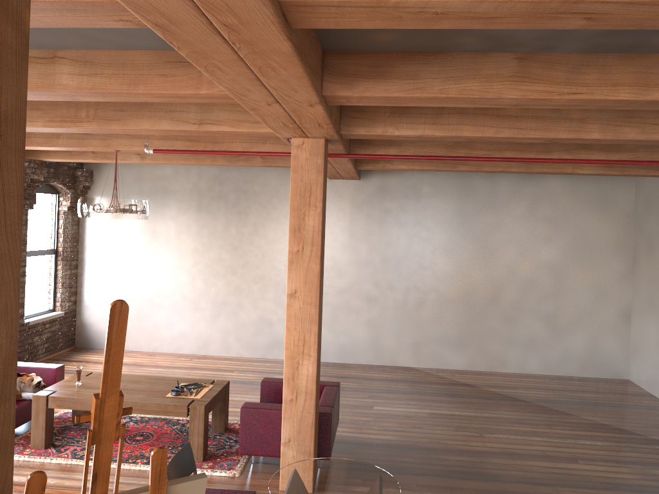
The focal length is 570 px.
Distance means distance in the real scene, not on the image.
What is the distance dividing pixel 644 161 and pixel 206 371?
658 centimetres

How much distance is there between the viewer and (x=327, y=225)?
9625 mm

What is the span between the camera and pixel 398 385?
835 centimetres

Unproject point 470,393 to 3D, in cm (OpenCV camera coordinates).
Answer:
(199, 245, 806)

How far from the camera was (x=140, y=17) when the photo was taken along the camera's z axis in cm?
210

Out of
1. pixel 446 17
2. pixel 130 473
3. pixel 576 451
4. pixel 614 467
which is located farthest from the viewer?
pixel 576 451

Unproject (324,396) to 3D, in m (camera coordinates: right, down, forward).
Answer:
(-0.05, 1.78, 5.75)

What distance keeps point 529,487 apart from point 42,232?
7.99 metres

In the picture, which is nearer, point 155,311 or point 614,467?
point 614,467

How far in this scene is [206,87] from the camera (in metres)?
3.52

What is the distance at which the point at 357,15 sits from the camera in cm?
211

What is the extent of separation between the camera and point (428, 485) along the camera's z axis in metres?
5.16

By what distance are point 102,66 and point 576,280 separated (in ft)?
26.5

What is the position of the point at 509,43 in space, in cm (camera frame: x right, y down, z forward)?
(101, -99, 319)

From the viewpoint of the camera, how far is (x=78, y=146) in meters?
6.67

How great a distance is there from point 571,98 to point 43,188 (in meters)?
8.41

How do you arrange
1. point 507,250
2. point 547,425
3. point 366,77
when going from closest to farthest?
point 366,77, point 547,425, point 507,250

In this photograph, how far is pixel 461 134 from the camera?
4.82 meters

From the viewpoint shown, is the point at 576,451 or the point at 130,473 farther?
the point at 576,451

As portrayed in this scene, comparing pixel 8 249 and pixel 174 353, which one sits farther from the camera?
pixel 174 353

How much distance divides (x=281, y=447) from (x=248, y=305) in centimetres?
492

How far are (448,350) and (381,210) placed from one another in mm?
2573

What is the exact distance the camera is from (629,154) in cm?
610
